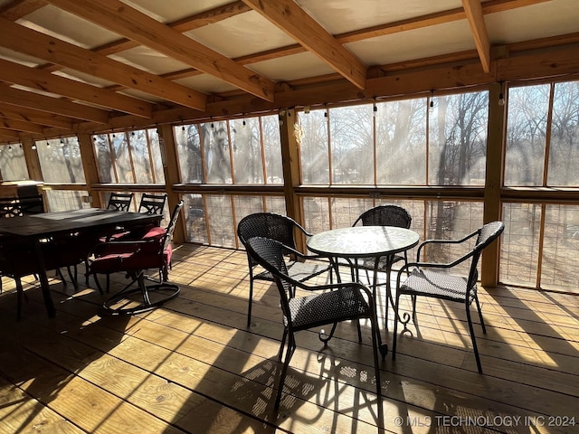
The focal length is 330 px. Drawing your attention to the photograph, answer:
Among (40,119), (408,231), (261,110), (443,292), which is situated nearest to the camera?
(443,292)

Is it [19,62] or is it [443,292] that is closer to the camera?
[443,292]

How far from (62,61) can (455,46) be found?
3440 millimetres

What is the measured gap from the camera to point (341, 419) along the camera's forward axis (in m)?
1.70

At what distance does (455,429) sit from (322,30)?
270 cm

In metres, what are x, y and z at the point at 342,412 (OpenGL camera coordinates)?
(0.28, -1.03, -1.74)

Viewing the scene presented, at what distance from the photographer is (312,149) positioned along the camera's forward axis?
159 inches

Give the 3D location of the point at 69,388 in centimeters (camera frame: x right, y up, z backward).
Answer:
(-138, -108, -209)

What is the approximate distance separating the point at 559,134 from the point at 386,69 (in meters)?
1.59

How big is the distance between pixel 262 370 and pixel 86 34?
3.10 metres

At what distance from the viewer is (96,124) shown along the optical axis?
18.8 ft

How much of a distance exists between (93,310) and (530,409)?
3.43m

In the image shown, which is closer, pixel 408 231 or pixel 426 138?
pixel 408 231

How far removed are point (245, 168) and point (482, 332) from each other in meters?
3.32

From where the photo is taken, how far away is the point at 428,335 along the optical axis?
94.7 inches

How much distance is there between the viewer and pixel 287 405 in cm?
182

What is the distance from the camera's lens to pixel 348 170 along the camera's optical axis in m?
3.85

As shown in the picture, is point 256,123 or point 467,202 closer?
point 467,202

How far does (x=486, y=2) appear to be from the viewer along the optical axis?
2135 mm

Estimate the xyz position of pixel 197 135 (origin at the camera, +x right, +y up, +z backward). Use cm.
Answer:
(-135, 120, -489)

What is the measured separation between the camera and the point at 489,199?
301 centimetres

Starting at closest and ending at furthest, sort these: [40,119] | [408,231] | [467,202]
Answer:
[408,231] → [467,202] → [40,119]

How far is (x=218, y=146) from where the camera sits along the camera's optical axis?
474 cm
